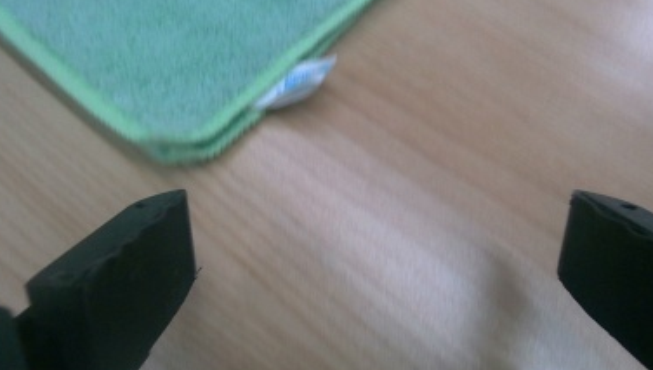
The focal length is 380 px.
Question: How far is the small white label at (299, 80) from me, looking through this camera? [cm] Number only.
Answer: 13.4

Question: How far is pixel (403, 82) from me, looking through this camera? [cm] Number only.
Answer: 14.1

Question: How far is pixel (454, 148) from me, looking through this camera? [cm] Number only.
Answer: 12.9

